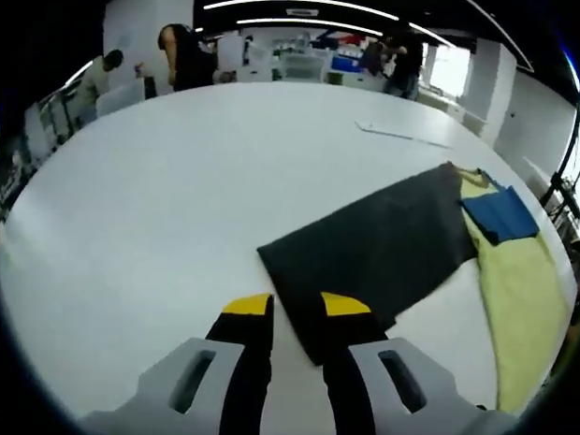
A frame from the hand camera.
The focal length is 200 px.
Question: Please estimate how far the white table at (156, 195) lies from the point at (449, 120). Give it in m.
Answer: The distance is about 1.100 m.

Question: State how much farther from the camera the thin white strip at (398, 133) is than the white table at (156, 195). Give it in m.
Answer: That's about 0.150 m.

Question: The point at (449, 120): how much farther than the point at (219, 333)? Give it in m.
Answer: The gap is 0.558 m.

